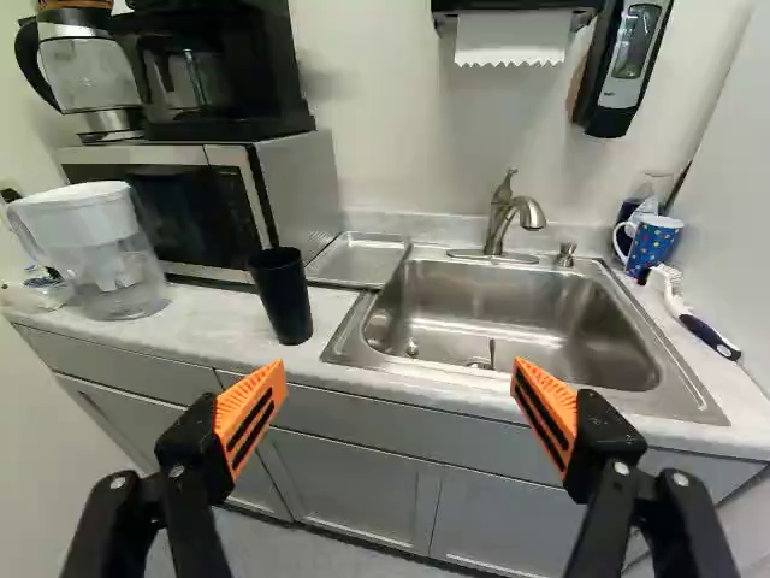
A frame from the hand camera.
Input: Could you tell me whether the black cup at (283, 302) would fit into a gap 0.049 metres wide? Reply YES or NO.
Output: NO
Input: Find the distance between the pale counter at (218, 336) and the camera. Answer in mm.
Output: The depth is 569 millimetres.
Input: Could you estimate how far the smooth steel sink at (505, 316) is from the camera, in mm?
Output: Maybe 868 millimetres.
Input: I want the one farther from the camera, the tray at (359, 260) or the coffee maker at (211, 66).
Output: The tray is deeper.
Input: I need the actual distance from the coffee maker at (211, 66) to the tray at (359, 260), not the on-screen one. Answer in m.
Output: Straight line: 0.525 metres.
